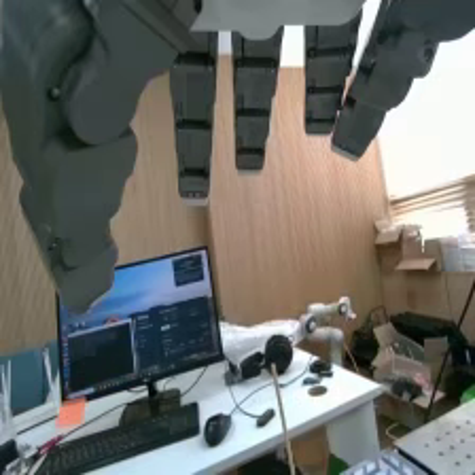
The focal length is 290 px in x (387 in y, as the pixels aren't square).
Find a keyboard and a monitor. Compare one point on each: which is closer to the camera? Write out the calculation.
Keyboard: at (100, 448), depth ≈ 81.3 cm
Monitor: at (160, 319), depth ≈ 104.1 cm
Depths: 81.3 < 104.1
Answer: keyboard
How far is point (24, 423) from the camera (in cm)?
112.2
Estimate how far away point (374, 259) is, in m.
3.384
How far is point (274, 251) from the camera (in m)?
2.909
